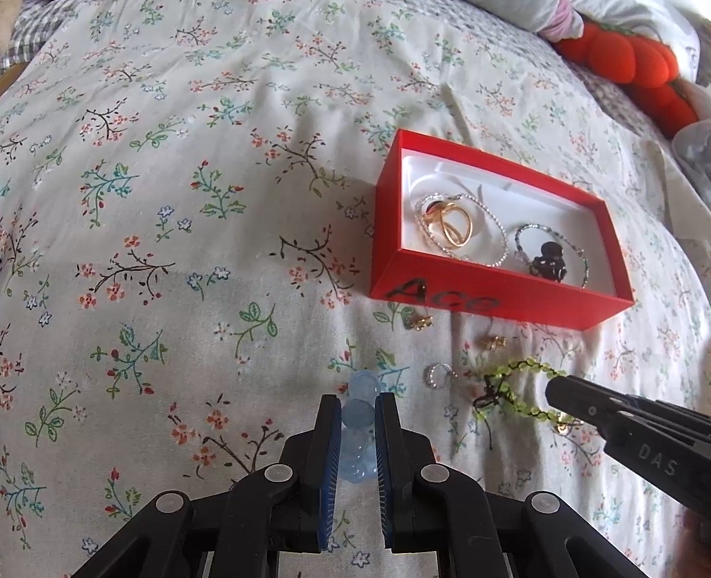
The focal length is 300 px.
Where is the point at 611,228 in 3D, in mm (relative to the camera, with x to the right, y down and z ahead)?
(198, -50, 217)

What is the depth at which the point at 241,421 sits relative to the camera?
0.160 m

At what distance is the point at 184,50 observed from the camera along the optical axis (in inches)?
11.57

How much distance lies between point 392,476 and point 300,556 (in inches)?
4.35

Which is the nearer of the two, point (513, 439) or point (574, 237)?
point (513, 439)

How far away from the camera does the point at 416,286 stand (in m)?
0.196

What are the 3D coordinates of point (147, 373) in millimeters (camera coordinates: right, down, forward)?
(-107, 42, 153)

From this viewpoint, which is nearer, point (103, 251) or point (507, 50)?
point (103, 251)

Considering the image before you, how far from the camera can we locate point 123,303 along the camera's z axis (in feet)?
0.538

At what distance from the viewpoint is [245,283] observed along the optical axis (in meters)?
0.189

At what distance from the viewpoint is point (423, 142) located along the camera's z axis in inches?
8.30

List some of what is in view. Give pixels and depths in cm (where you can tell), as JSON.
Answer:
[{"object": "pale blue bead bracelet", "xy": [359, 407]}, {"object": "silver ring", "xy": [438, 375]}, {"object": "red box", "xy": [486, 299], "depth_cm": 20.4}, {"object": "orange plush toy", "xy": [635, 67]}, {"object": "green bead bracelet", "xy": [520, 383]}]

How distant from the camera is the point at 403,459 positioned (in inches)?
3.12

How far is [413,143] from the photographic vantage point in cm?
21.3

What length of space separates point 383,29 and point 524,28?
459 mm

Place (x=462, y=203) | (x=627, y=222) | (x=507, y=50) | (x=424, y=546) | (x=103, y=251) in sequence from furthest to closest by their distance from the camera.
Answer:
(x=507, y=50)
(x=627, y=222)
(x=462, y=203)
(x=103, y=251)
(x=424, y=546)

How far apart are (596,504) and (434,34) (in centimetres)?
52.1

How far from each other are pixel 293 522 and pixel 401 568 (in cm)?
13.0
